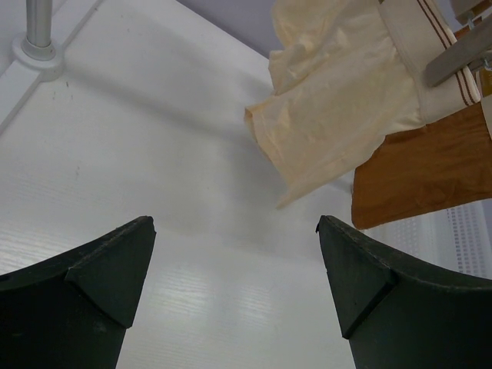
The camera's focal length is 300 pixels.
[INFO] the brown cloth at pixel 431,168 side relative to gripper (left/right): right
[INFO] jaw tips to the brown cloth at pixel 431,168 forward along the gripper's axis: 17.4cm
